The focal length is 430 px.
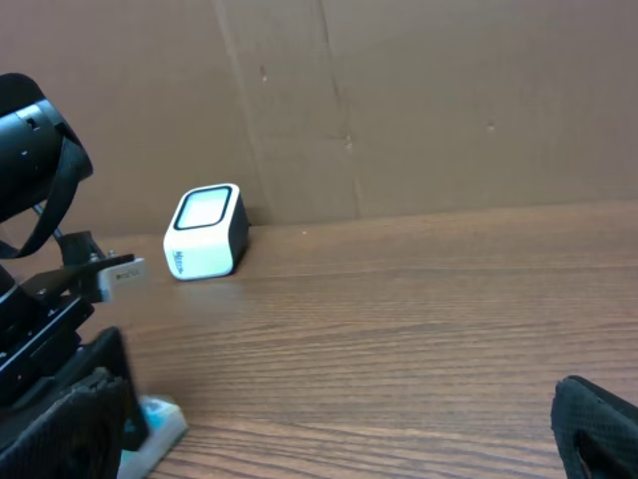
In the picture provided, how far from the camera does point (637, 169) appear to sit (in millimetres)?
523

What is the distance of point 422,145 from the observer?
1.932 ft

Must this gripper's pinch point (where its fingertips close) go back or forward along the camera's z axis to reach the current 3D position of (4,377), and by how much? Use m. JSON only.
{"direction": "forward", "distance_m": 0.154}

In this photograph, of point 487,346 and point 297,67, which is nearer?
point 487,346

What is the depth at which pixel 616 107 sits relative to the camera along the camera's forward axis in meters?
0.498

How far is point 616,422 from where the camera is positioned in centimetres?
7.2

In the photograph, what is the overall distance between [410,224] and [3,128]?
0.473 m

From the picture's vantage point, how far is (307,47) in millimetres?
573

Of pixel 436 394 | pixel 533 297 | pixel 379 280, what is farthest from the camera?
pixel 379 280

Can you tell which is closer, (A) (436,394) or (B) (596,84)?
(A) (436,394)

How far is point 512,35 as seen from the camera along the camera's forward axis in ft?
1.630

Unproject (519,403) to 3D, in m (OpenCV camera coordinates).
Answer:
(0.143, 0.117, 0.297)

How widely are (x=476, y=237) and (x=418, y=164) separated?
13.9cm

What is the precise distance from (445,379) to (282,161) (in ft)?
1.404

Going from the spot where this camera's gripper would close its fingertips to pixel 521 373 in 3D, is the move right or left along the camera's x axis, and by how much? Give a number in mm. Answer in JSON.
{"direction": "right", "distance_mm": 150}

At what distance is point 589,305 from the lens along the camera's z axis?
0.372 meters

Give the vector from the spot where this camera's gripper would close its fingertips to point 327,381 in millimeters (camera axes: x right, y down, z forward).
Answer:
(1, 84, 266)

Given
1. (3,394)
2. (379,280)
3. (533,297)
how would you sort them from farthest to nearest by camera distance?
(379,280) → (533,297) → (3,394)

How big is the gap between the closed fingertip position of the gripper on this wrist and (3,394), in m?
0.241

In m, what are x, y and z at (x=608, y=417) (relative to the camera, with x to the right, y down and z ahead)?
(0.052, 0.032, 0.074)

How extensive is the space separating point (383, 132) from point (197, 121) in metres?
0.287

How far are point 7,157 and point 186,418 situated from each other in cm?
23.1

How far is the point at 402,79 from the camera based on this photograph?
55.7 cm

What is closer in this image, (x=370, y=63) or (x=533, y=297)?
(x=533, y=297)

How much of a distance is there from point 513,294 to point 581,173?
0.250 metres

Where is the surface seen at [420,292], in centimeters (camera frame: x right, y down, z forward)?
(10.8, 5.5, 44.9)

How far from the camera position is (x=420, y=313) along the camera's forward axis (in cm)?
41.6
